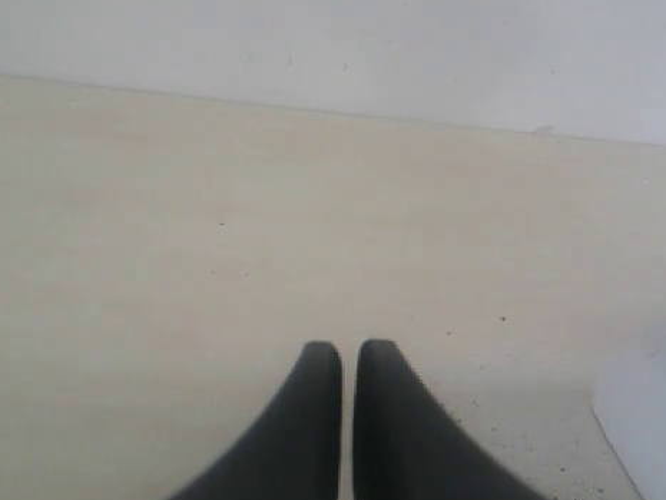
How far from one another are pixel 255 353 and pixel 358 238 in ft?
0.469

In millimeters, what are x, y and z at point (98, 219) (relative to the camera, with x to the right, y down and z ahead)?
(-152, -20, 463)

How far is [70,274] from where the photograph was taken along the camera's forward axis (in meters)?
0.414

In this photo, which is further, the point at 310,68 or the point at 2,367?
the point at 310,68

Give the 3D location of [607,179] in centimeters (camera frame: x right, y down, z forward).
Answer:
(25.4, -6.5, 64.8)

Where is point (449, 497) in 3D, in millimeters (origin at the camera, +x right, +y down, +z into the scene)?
(11, 24, 70)

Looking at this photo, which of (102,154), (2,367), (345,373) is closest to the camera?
(345,373)

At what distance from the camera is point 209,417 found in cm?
34.1

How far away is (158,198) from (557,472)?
0.312m

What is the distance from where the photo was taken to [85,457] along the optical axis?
0.312 m

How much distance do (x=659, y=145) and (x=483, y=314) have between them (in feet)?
1.361

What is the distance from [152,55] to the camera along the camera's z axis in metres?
0.625

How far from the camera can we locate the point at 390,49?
643 millimetres

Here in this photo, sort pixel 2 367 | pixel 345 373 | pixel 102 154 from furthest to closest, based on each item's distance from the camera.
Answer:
pixel 102 154 > pixel 2 367 > pixel 345 373

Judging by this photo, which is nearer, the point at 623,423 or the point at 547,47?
the point at 623,423

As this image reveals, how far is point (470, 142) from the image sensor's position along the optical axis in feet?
2.196

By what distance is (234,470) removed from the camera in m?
0.076

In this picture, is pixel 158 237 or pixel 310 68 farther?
pixel 310 68

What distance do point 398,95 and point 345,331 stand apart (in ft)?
1.095

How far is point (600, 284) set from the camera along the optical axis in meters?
0.495

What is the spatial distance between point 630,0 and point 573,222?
0.228 m

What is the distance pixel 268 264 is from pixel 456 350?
0.130 m

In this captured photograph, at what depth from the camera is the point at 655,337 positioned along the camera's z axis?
0.452 meters
